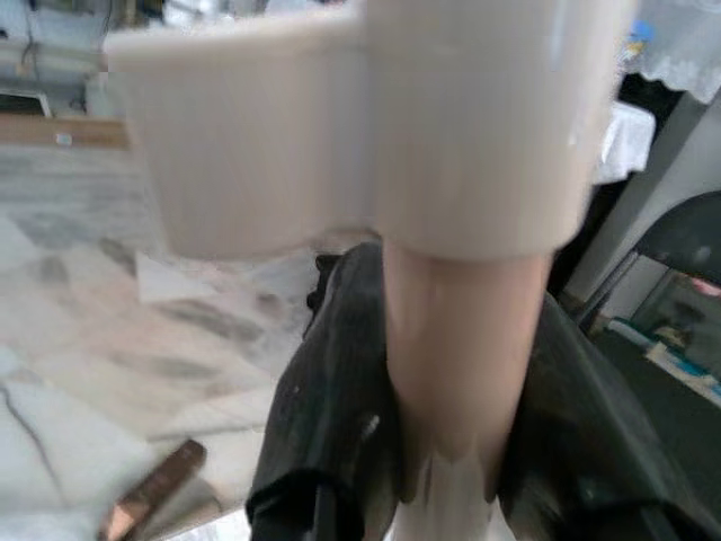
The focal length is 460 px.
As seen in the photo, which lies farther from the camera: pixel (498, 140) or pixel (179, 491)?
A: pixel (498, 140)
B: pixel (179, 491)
B
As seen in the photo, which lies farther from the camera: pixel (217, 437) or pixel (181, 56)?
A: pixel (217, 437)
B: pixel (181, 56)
A
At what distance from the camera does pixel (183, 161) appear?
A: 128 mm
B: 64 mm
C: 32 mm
B
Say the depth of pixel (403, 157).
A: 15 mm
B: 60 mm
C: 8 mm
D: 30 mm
B
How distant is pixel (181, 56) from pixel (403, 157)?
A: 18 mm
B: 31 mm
B
